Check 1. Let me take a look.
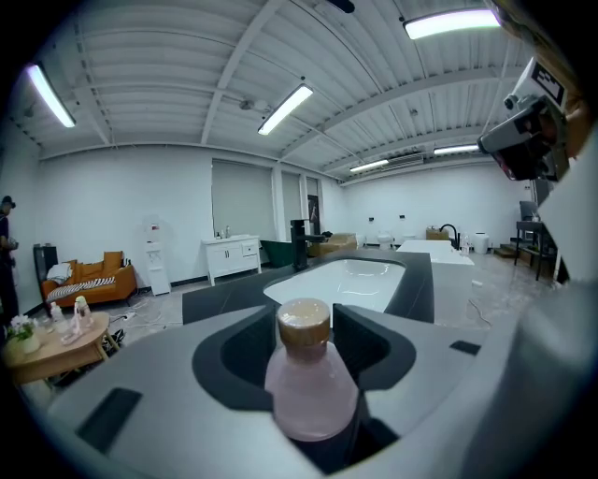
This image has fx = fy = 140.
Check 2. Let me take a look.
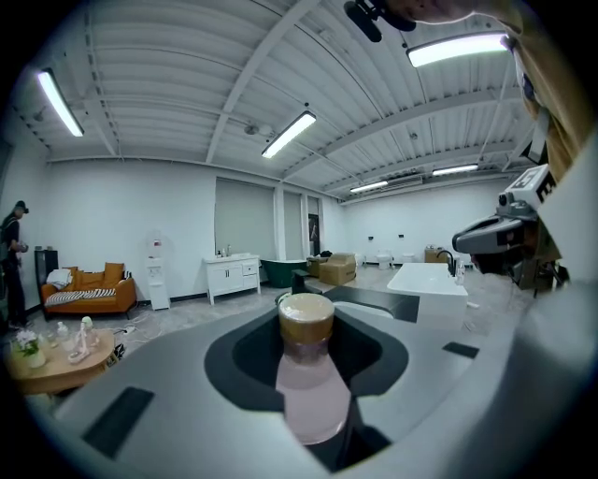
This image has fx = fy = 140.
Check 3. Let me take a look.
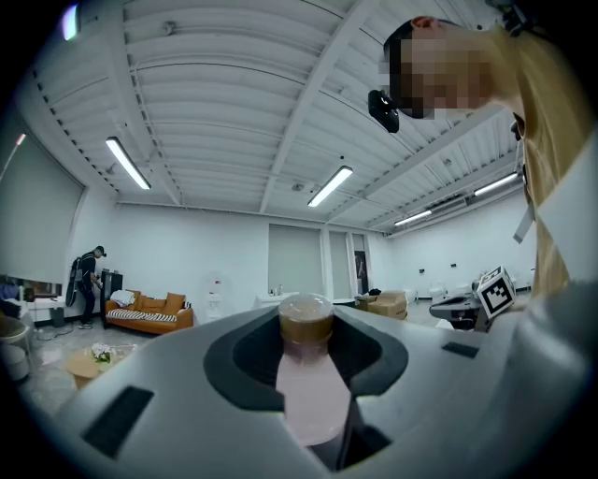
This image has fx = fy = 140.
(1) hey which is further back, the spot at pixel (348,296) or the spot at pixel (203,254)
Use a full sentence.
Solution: Of the spot at pixel (348,296) and the spot at pixel (203,254), the one sitting further away is the spot at pixel (348,296).
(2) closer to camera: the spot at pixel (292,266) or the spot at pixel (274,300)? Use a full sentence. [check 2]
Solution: From the camera's viewpoint, the closer of the spot at pixel (292,266) and the spot at pixel (274,300) is the spot at pixel (274,300).
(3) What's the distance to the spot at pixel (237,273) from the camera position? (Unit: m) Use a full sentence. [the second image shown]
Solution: Judging by eye, the spot at pixel (237,273) is 2.45 metres from the camera.
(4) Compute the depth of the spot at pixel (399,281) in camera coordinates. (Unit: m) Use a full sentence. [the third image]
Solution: The spot at pixel (399,281) has a depth from the camera of 4.59 metres.
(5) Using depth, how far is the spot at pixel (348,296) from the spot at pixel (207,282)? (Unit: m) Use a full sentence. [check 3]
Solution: As the crow flies, the spot at pixel (348,296) to the spot at pixel (207,282) is 3.76 metres.
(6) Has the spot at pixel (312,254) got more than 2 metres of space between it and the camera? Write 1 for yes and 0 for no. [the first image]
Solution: 1
